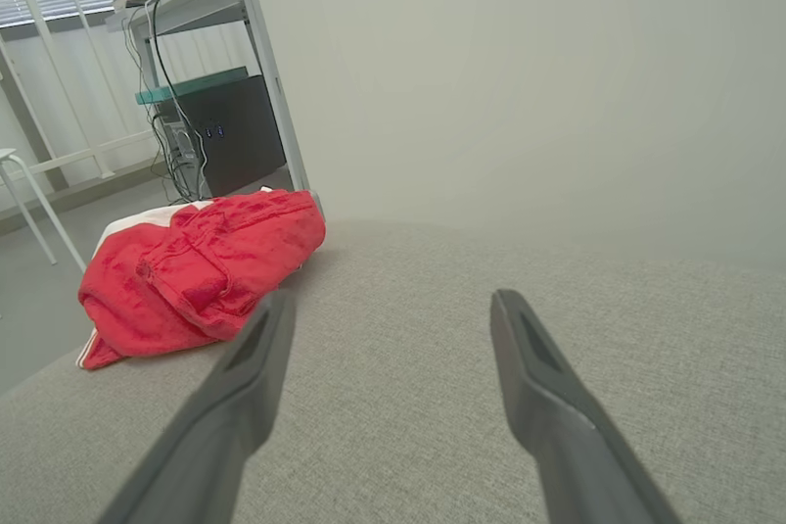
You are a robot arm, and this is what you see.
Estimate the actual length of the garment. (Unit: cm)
19.7 centimetres
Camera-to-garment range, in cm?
34.8 centimetres
